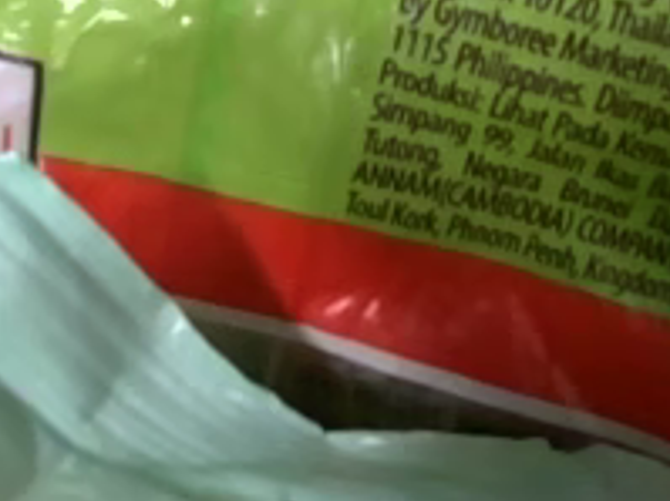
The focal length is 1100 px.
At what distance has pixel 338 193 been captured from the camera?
79 millimetres

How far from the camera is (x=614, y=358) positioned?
3.17 inches

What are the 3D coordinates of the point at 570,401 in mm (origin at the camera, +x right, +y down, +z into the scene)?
(18, 11, 81)

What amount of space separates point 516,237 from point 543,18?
0.60 inches

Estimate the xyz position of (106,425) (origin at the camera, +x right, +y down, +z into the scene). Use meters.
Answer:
(-0.015, 0.012, 0.072)

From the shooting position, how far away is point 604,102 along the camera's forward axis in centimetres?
7.6

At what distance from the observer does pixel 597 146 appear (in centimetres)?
7.7

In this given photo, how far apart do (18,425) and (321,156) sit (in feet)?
0.091

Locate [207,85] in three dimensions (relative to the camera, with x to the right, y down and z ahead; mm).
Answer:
(-9, -11, 78)

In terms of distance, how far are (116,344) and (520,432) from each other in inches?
1.20

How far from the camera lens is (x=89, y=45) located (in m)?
0.077

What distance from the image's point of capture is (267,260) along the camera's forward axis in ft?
0.262

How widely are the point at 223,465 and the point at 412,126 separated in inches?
1.05

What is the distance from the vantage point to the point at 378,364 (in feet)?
0.264

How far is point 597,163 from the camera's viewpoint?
0.077 meters

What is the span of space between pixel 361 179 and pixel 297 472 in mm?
21

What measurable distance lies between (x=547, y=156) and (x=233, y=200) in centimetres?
2.2

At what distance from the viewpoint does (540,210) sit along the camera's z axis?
78 mm
